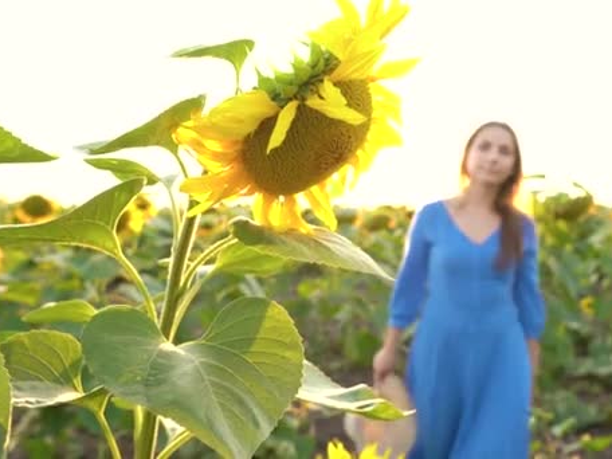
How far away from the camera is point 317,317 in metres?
6.12

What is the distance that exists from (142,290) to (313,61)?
212mm

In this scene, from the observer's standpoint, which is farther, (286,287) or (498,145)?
(286,287)

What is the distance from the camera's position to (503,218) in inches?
141

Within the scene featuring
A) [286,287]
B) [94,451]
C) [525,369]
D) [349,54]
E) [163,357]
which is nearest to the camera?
[163,357]

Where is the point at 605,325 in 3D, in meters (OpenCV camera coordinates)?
(1.65, 0.53, 6.62)

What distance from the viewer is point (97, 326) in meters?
0.75

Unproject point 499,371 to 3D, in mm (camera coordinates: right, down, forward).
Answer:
(565, 413, 3515)

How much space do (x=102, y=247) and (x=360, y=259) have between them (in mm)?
186

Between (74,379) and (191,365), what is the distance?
0.18m

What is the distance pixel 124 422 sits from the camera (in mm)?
3725

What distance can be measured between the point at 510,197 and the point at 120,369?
3.03 m

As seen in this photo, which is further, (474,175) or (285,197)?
(474,175)

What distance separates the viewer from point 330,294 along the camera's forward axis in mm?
5436

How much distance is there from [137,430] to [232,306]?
13 centimetres

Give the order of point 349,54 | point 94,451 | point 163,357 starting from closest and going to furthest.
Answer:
1. point 163,357
2. point 349,54
3. point 94,451

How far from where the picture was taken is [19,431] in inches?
153

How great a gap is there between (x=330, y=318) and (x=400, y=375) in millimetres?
478

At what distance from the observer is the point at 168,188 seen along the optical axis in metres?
0.92

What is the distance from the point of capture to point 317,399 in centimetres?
83

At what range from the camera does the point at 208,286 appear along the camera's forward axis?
4.49 m

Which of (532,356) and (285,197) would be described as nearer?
(285,197)

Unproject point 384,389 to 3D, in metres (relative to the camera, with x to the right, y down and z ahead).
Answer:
(0.22, 0.46, 3.45)
